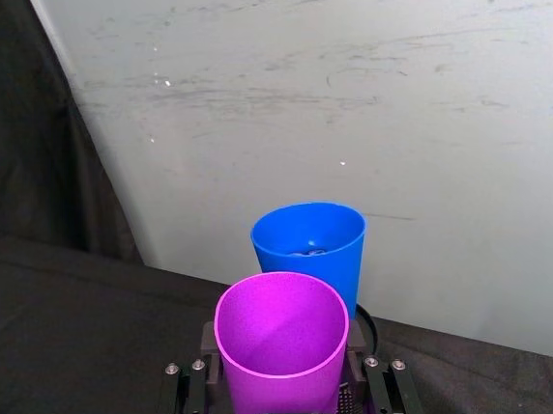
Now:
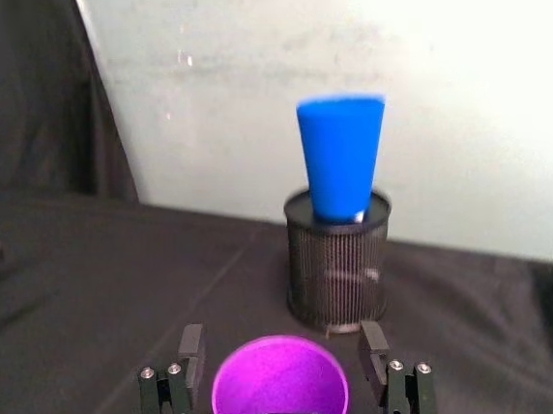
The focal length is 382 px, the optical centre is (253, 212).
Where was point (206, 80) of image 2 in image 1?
[187, 104]
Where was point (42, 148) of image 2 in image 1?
[18, 187]
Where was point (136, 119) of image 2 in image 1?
[120, 143]
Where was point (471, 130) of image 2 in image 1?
[487, 161]
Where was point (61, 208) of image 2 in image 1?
[33, 268]
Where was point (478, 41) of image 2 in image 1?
[494, 60]
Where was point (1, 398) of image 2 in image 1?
out of view
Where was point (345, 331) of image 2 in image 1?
out of view
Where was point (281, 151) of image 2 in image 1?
[274, 178]
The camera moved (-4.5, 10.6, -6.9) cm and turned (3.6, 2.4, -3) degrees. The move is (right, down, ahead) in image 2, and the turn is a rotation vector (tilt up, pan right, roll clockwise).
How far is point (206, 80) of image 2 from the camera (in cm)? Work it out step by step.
Match in image 1: (187, 104)
Lens distortion: small
Without the rotation = (187, 104) rotated by (-3.6, -2.4, 3) degrees = (177, 125)
Shift in y = 125 - 80 = 45 px
Pixels from centre = 125 - 212 = -87 px
Depth = (focal length · move down - pixels from centre · move ahead) / shift = (382 · 10.6 - (-87) · (-6.9)) / 45 = (4049.2 - 600.3) / 45 = 3448.9 / 45 = 76.6 cm
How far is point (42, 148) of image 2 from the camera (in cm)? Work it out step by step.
Match in image 1: (18, 187)
Lens distortion: small
Without the rotation = (18, 187) rotated by (-3.6, -2.4, 3) degrees = (-3, 198)
Shift in y = 198 - 148 = 50 px
Pixels from centre = 198 - 212 = -14 px
Depth = (focal length · move down - pixels from centre · move ahead) / shift = (382 · 10.6 - (-14) · (-6.9)) / 50 = (4049.2 - 96.6) / 50 = 3952.6 / 50 = 79.1 cm
